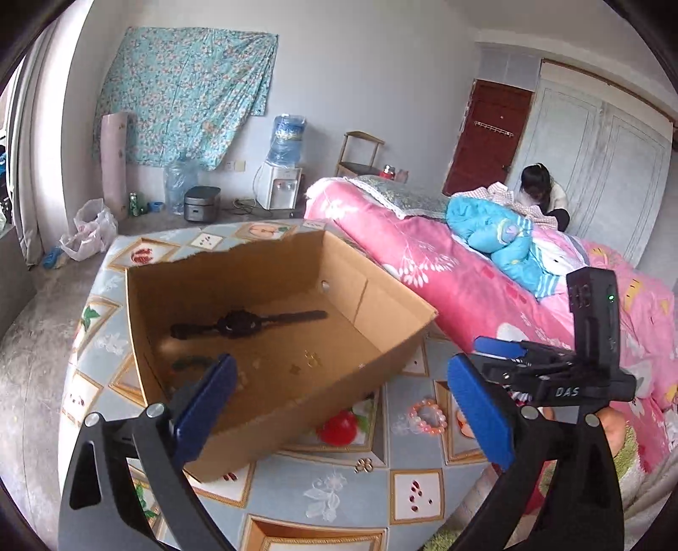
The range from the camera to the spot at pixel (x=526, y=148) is 187 cm.
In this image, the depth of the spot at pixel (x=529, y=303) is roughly 56 cm.
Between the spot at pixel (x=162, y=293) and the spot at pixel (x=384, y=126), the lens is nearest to the spot at pixel (x=162, y=293).
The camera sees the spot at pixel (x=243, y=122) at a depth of 158 cm.
